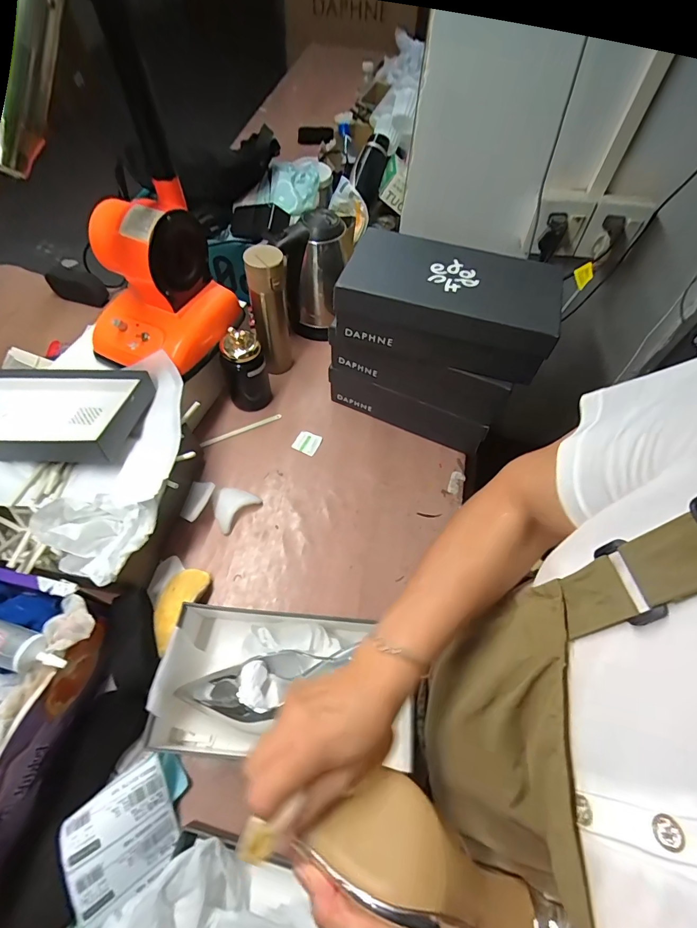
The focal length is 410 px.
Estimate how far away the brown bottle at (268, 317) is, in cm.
75.3
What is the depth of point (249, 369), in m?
0.70
